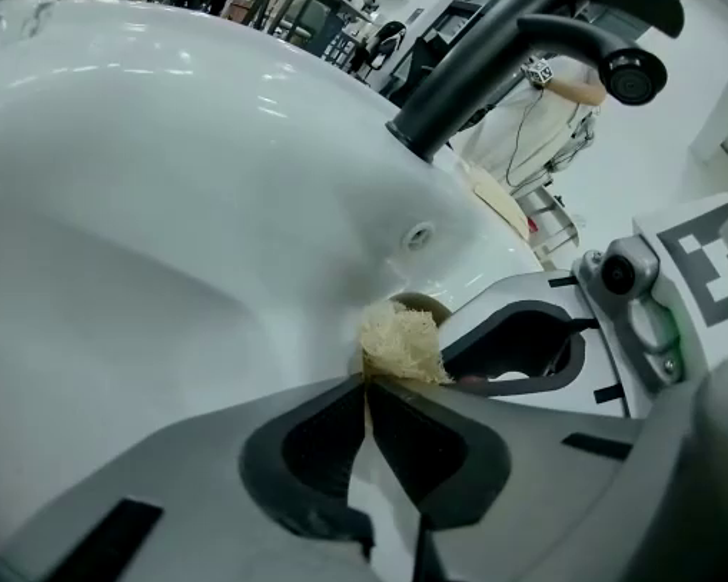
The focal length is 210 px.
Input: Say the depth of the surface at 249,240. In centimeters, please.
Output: 9 centimeters
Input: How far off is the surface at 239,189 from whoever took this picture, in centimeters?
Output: 7 centimeters
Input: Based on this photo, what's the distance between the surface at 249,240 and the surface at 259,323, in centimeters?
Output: 5 centimeters
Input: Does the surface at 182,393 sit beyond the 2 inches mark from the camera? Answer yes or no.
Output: Yes
